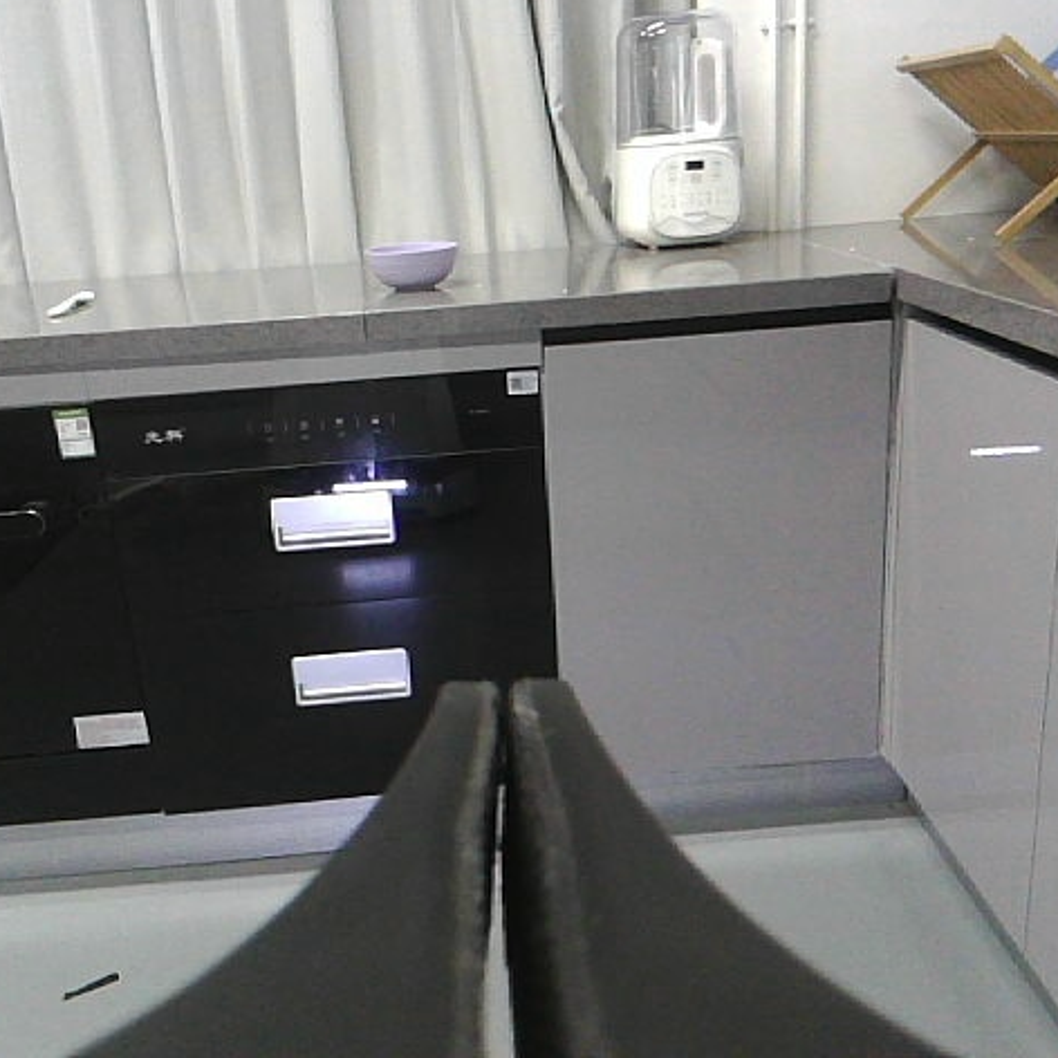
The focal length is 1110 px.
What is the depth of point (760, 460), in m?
1.51
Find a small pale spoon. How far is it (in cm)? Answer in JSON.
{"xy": [72, 303], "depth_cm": 163.9}
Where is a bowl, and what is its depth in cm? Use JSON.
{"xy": [413, 265], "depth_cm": 153.6}
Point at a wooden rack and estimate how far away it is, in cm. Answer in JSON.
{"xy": [1014, 106], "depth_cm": 165.9}
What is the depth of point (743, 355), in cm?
146.3
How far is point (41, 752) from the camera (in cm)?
160.8
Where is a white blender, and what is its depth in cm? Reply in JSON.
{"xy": [678, 135], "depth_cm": 181.6}
